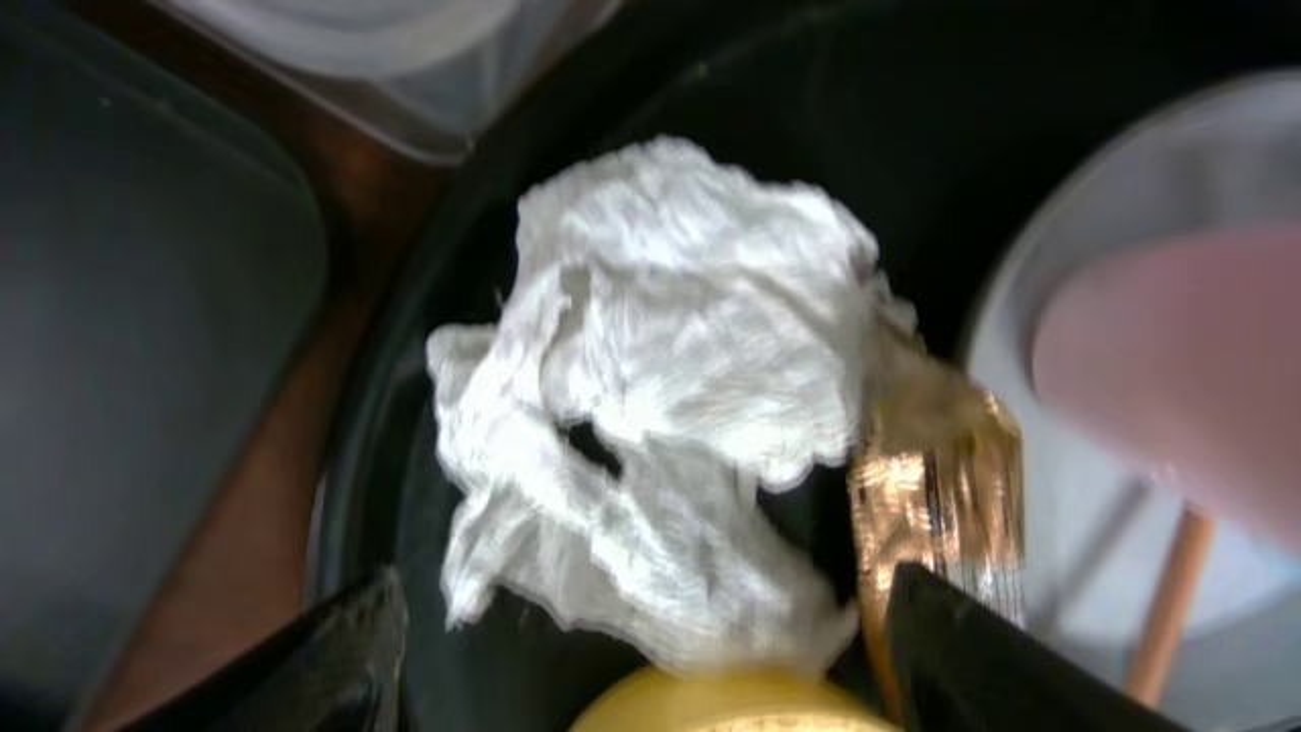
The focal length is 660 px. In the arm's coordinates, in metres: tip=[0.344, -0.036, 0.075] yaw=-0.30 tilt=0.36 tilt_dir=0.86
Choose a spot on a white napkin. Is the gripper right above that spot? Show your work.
White napkin: at (698, 303)
Spot straight below the gripper: (609, 479)
Error right in the picture ≈ 0.019 m
Error up in the picture ≈ 0.041 m
Picture right, in the arm's axes = (cos(yaw), sin(yaw)) = (cos(-0.30), sin(-0.30)) = (0.955, -0.296)
Picture up, in the arm's axes = (-sin(yaw), cos(yaw)) = (0.296, 0.955)
Move = error right · picture right + error up · picture up = 0.019 · (0.955, -0.296) + 0.041 · (0.296, 0.955) = (0.030, 0.034) m
Target = tip + move = (0.344, -0.036) + (0.030, 0.034) = (0.374, -0.002) m
Distance to move = √(0.030² + 0.034²) = 0.045 m
Lined up (within 0.02 m)? 0.045 ≥ 0.02, so no
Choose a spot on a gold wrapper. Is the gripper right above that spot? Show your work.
Gold wrapper: at (938, 464)
Spot straight below the gripper: (609, 479)
Error right in the picture ≈ 0.074 m
Error up in the picture ≈ 0.005 m
Picture right, in the arm's axes = (cos(yaw), sin(yaw)) = (cos(-0.30), sin(-0.30)) = (0.955, -0.296)
Picture up, in the arm's axes = (-sin(yaw), cos(yaw)) = (0.296, 0.955)
Move = error right · picture right + error up · picture up = 0.074 · (0.955, -0.296) + 0.005 · (0.296, 0.955) = (0.072, -0.017) m
Target = tip + move = (0.344, -0.036) + (0.072, -0.017) = (0.416, -0.053) m
Distance to move = √(0.072² + (-0.017)²) = 0.074 m
Lined up (within 0.02 m)? 0.074 ≥ 0.02, so no
